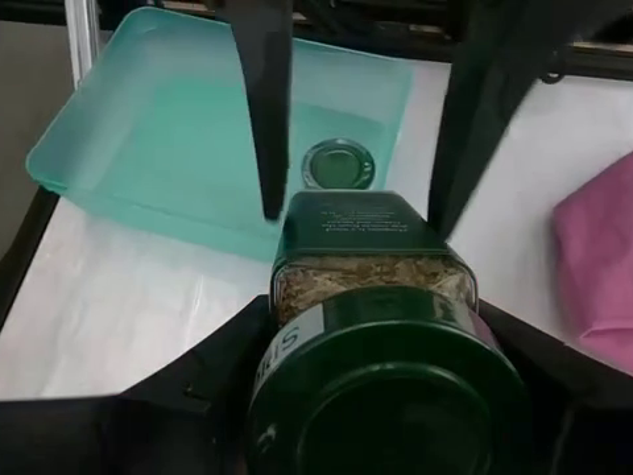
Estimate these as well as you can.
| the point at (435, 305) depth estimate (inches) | 3 |
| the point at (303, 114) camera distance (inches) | 16 |
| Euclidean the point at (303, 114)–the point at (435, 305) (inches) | 15 |
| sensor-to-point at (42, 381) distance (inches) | 12 |
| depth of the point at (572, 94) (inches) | 17 |
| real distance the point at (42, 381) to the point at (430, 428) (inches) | 13 |
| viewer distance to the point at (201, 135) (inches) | 16 |
